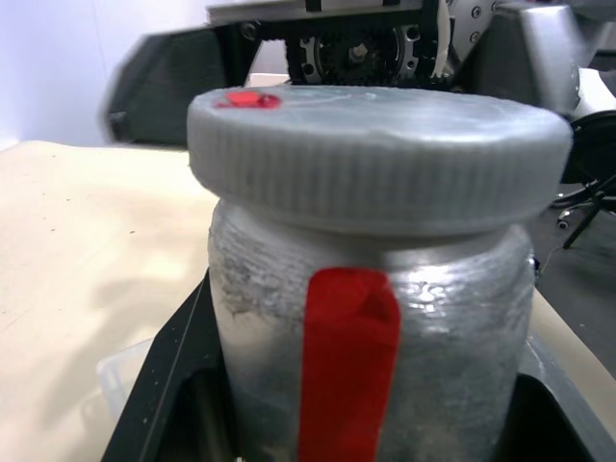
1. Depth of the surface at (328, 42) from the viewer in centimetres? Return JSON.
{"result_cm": 12.2}
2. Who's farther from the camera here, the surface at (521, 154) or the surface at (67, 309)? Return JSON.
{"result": "surface at (67, 309)"}
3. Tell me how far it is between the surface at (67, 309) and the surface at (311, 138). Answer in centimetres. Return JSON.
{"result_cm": 33.7}
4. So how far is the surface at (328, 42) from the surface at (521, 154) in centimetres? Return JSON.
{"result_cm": 8.8}
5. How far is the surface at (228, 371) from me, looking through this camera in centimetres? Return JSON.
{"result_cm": 6.2}
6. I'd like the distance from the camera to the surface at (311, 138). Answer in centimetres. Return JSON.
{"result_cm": 5.4}
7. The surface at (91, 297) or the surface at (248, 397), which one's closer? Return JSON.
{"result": "surface at (248, 397)"}
